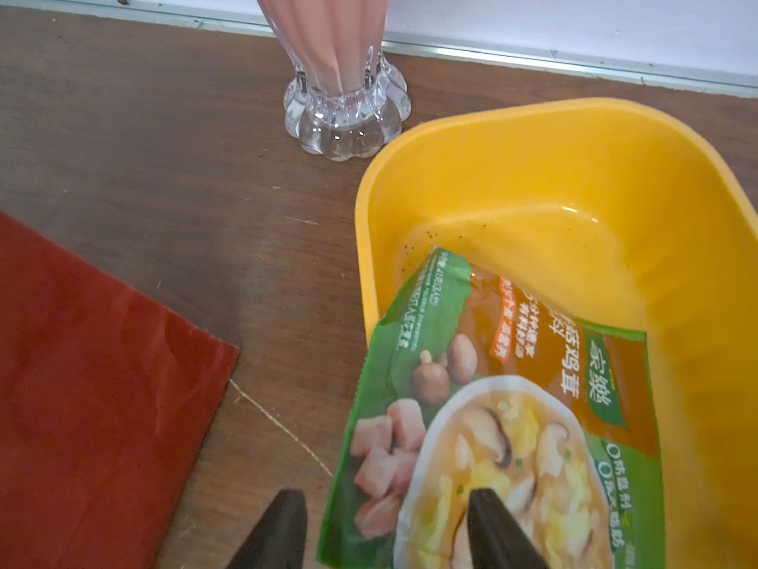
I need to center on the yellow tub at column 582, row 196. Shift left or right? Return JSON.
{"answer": "right"}
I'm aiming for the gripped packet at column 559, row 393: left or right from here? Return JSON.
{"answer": "right"}
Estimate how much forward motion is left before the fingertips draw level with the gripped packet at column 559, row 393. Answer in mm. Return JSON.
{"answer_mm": 46}
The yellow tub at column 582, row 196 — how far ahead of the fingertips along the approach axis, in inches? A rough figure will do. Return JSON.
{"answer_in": 6}
